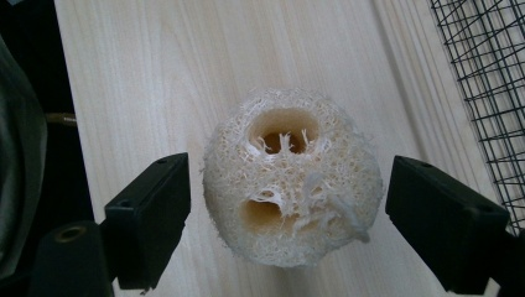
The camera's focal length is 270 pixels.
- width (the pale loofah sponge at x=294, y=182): 6 cm
